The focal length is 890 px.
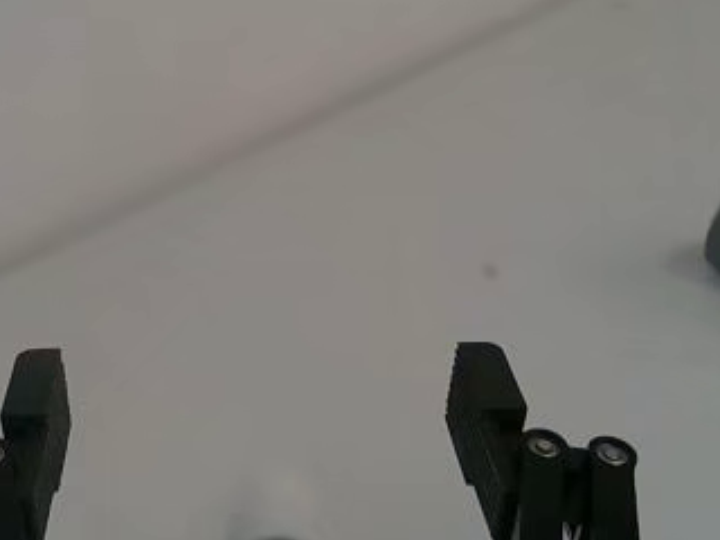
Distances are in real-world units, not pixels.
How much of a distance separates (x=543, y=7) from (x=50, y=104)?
0.343 meters

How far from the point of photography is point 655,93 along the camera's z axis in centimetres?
50.0

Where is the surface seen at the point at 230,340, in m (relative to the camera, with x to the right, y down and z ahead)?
(-0.050, 0.027, 0.336)

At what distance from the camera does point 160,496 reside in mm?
275

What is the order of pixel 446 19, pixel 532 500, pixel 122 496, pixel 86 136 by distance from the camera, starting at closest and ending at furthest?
pixel 532 500 → pixel 122 496 → pixel 86 136 → pixel 446 19

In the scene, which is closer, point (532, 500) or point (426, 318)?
point (532, 500)

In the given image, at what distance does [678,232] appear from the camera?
392 millimetres

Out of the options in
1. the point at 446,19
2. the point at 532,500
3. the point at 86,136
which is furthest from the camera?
the point at 446,19

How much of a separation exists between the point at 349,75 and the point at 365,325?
18.9cm

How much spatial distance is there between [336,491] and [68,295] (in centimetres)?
15.3

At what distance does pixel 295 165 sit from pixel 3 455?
31.9 centimetres

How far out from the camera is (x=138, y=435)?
296mm

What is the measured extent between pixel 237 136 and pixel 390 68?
0.108 meters

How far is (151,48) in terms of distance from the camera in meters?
0.385

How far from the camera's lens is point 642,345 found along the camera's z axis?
0.335 meters

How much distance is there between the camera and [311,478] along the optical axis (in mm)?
282

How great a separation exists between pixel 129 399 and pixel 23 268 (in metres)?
0.107

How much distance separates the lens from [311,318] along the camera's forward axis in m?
0.346

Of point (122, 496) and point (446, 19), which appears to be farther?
point (446, 19)

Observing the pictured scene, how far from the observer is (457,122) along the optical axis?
0.476 metres

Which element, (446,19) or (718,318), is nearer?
(718,318)

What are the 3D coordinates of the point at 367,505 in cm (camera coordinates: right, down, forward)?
(0.2, 7.2, 27.3)

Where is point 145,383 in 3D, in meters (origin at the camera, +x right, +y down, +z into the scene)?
(-0.078, 0.042, 0.316)
